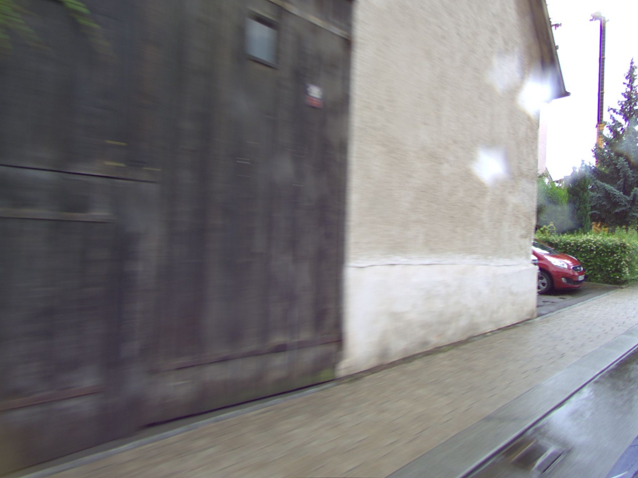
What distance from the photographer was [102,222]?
2.73 m

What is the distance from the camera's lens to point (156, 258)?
9.81ft

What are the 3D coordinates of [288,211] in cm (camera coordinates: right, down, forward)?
(-28, -24, 364)

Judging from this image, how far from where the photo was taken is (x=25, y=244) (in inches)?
98.1

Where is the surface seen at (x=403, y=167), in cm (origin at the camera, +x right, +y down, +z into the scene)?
(99, -81, 459)

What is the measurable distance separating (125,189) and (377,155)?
101 inches

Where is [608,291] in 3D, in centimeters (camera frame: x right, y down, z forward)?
(752, 130, 997)

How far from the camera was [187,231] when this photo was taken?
3.08 m

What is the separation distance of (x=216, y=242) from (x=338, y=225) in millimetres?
1271

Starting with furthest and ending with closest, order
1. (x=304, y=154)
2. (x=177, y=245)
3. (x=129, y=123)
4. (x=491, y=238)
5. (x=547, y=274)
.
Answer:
(x=547, y=274)
(x=491, y=238)
(x=304, y=154)
(x=177, y=245)
(x=129, y=123)

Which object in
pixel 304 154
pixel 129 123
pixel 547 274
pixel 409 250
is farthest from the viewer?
pixel 547 274

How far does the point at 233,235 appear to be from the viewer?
10.9 feet

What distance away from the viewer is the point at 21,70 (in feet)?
7.96

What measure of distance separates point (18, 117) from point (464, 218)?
190 inches

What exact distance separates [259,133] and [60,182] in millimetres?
1495

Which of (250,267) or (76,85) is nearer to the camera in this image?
(76,85)

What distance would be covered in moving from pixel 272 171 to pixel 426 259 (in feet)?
7.87

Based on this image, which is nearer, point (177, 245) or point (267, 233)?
point (177, 245)

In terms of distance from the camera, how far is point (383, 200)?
4.41 meters

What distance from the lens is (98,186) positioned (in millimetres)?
2720

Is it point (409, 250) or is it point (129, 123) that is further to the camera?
point (409, 250)

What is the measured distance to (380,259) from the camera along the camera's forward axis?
4.41 metres

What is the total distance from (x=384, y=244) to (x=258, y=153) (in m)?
1.82
